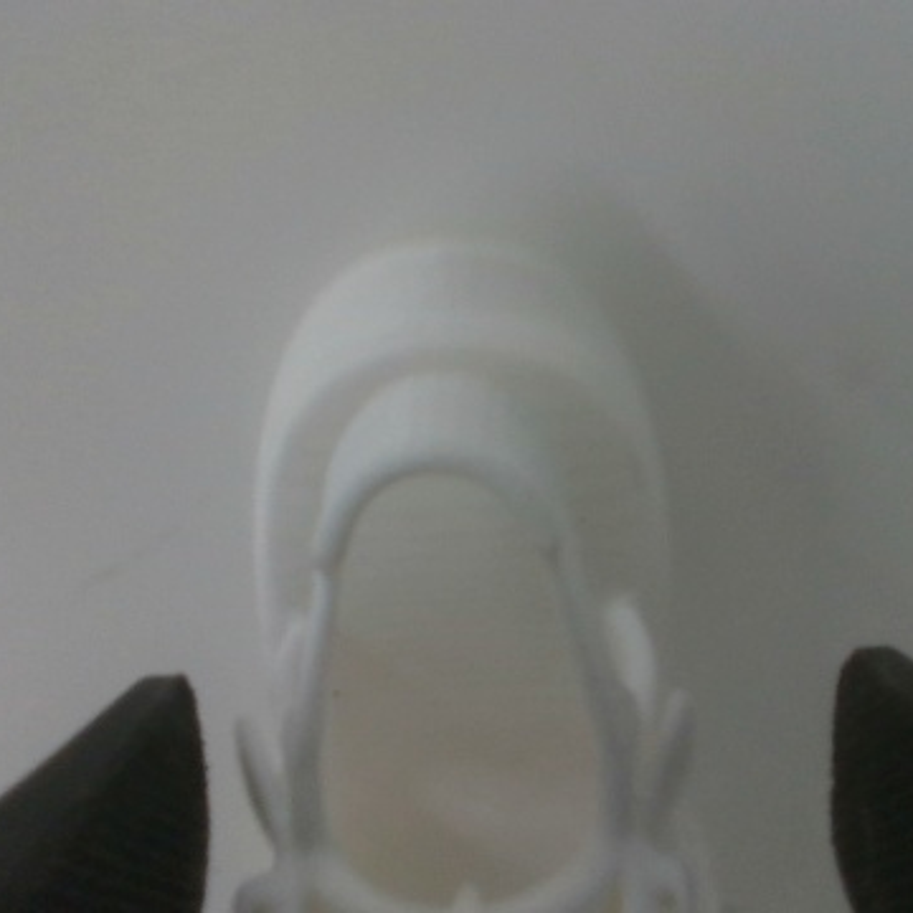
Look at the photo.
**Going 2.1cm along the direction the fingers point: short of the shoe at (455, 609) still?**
yes

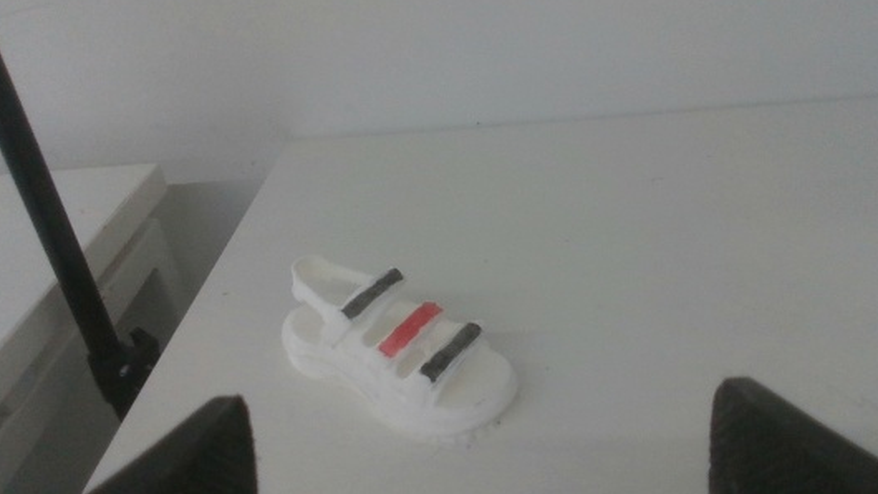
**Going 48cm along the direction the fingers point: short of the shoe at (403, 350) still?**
no

